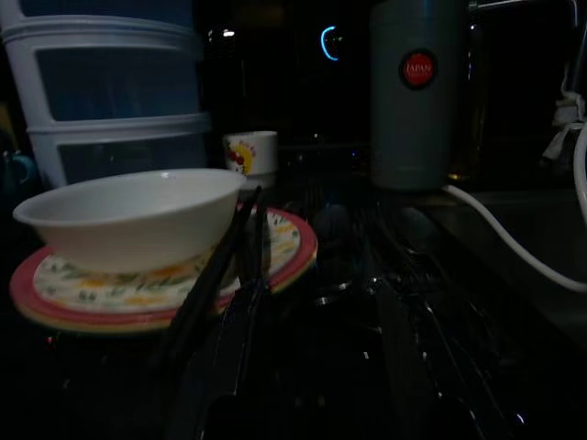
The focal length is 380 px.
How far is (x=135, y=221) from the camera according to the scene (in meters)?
0.214

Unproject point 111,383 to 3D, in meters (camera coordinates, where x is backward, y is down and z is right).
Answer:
(-0.175, 0.077, -0.088)

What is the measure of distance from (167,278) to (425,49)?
40.8cm

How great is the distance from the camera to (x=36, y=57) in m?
0.401

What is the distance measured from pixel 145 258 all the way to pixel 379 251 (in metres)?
0.169

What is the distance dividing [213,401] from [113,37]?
0.451 meters

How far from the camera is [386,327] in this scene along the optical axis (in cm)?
9.8

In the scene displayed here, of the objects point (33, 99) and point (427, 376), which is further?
point (33, 99)

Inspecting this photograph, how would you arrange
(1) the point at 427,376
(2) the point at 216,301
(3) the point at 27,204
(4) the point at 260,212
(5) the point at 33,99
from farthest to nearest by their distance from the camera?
(5) the point at 33,99 > (4) the point at 260,212 > (3) the point at 27,204 > (2) the point at 216,301 > (1) the point at 427,376

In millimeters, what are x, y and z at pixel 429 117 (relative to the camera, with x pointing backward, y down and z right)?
(-484, -135, 173)

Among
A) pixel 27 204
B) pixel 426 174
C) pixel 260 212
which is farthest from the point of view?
pixel 426 174

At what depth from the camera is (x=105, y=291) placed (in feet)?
0.737

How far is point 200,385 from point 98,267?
196 millimetres

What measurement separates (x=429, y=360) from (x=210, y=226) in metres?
0.207

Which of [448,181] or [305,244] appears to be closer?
[305,244]

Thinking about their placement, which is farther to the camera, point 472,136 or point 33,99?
point 472,136

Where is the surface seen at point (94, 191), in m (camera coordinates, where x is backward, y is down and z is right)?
(-0.320, -0.026, -0.176)

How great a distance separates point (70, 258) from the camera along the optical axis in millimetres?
231

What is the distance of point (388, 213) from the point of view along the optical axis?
37.5 centimetres

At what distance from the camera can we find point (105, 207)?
0.317 metres

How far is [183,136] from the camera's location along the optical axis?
1.540 ft

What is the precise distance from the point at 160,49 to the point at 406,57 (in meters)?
0.301

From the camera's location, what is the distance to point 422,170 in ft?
1.667
